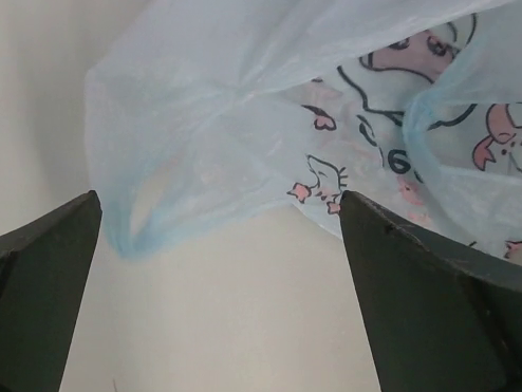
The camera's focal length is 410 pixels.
Tell me whether the bag at pixel (252, 86) is left or right of the end effector.
A) right
B) left

A)

Is the bag at pixel (252, 86) still farther away than 6 centimeters along the line the tool tip is pointing?
A) Yes
B) No

A)

